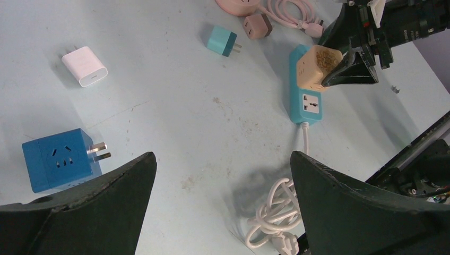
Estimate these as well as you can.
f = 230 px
If the photo were rotated a quarter turn clockwise, would the white wall charger located at (84, 66) end up nearer the top or bottom?
top
Would pulling the pink-and-brown charger located at (257, 25) toward the white wall charger located at (84, 66) mean dragging it to the right in the image?
no
If the camera had to face away from the blue cube socket adapter located at (60, 160), which way would it rotate, left or right?
right
Moving the blue cube socket adapter located at (60, 160) away from the photo's centre by pulling: which side is the puller on, right or left?
left
Does a band rising from the image's bottom edge touch the small teal adapter located at (221, 40) before it touches the blue cube socket adapter located at (60, 160)?
no
